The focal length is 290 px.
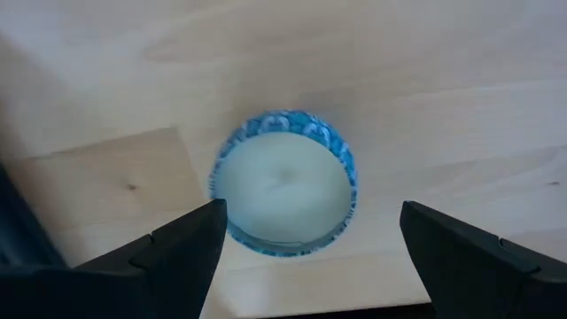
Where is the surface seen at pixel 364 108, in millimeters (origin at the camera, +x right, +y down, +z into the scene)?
(36, -25, 132)

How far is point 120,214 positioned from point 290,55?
0.437 ft

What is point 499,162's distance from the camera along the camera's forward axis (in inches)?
5.42

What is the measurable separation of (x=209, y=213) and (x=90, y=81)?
0.101 m

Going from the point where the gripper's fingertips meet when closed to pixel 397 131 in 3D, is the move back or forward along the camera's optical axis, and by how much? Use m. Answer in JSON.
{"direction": "forward", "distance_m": 0.026}

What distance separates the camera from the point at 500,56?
11.9 centimetres

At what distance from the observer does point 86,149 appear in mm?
152

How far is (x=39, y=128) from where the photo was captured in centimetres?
14.9

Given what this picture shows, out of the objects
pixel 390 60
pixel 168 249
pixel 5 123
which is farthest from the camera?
pixel 5 123

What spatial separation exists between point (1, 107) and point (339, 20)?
6.82 inches

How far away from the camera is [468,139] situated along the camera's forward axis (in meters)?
0.134

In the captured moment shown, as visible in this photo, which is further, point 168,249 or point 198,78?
point 198,78

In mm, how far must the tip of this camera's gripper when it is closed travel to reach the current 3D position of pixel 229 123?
61

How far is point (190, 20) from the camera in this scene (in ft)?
0.402

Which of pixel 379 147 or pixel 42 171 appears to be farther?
pixel 42 171

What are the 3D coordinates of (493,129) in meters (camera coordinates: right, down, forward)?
(0.096, -0.015, 0.131)

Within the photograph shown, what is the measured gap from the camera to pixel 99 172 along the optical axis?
0.157 metres

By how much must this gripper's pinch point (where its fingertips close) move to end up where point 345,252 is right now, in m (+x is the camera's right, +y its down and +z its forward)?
(0.025, 0.034, 0.057)

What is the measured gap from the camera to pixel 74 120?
146 millimetres

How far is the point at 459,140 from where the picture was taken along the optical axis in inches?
5.30

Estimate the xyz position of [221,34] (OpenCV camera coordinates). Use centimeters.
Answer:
(-2.8, -5.5, 12.4)

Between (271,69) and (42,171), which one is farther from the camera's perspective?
(42,171)

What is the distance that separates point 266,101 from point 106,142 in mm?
88

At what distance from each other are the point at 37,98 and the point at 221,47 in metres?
0.100

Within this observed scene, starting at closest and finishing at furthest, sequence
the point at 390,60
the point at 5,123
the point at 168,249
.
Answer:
the point at 168,249 < the point at 390,60 < the point at 5,123

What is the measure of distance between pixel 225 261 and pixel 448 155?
0.139m

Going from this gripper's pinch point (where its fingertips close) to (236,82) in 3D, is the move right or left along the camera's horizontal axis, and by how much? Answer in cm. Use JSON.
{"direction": "left", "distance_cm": 3.3}
